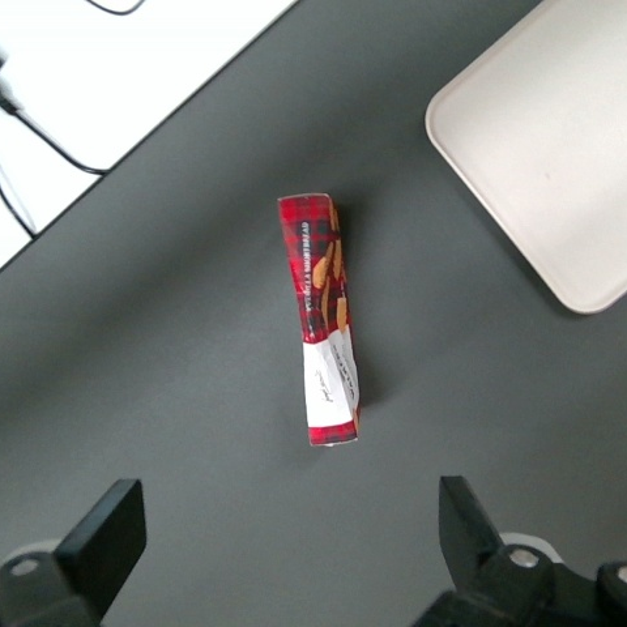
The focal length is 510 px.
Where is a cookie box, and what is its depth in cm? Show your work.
Location: (324, 319)
Opposite edges: (306, 193), (339, 443)
Size in pixels = sqrt((339 - 306)^2 + (443 - 193)^2) = 252 px
Real size ≈ 21.0 cm
Distance from the camera = focal length * real size / size in pixels = 510 * 21.0 / 252 = 42.5 cm
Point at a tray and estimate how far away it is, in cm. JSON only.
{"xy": [596, 145], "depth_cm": 48.7}
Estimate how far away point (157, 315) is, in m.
0.531
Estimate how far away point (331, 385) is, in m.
0.420
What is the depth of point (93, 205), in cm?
52.2
